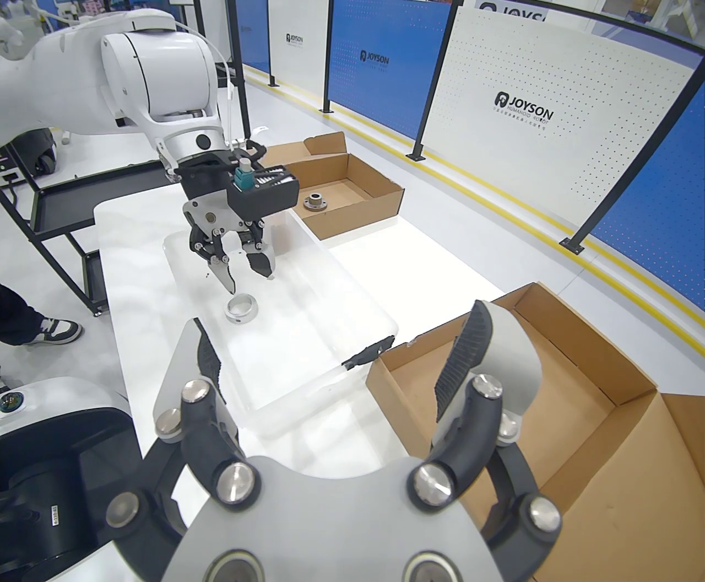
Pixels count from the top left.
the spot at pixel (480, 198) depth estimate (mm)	2003
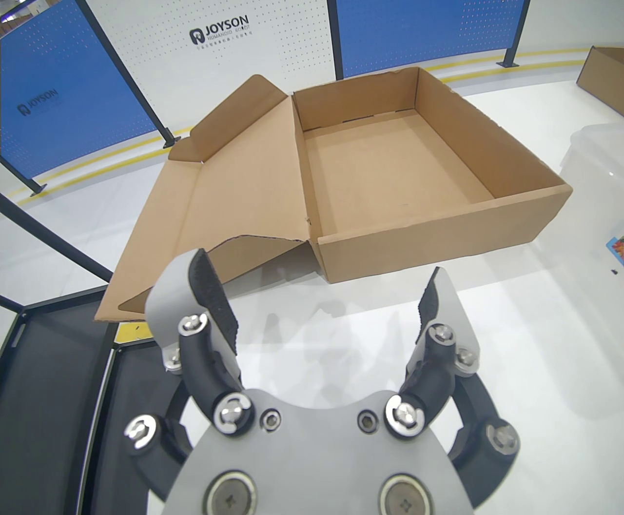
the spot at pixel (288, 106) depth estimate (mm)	334
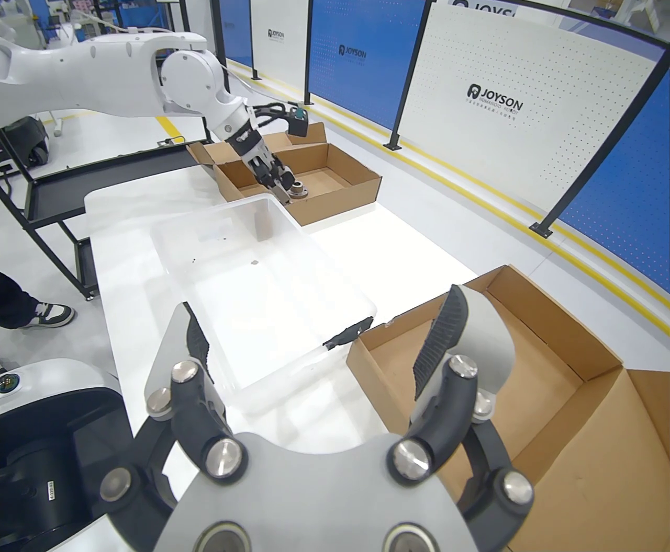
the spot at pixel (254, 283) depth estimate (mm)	428
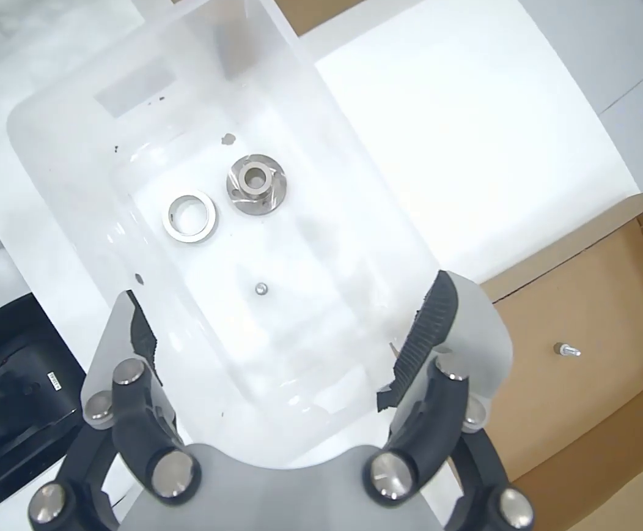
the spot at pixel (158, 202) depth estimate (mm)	277
